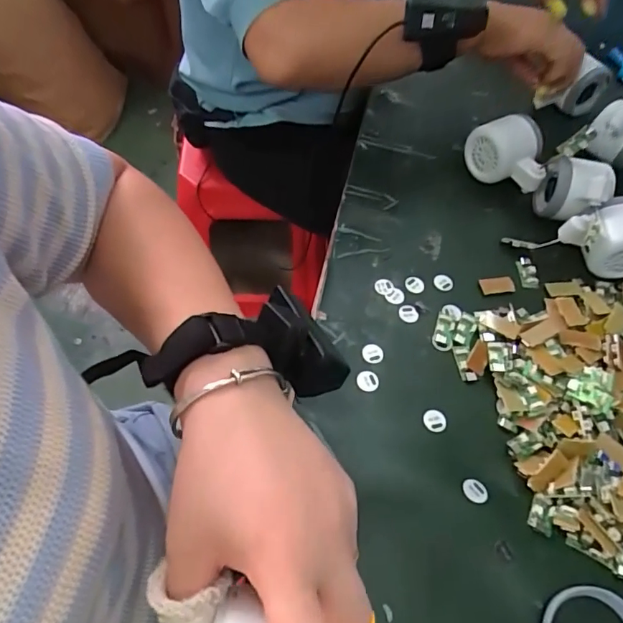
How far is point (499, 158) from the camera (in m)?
0.50
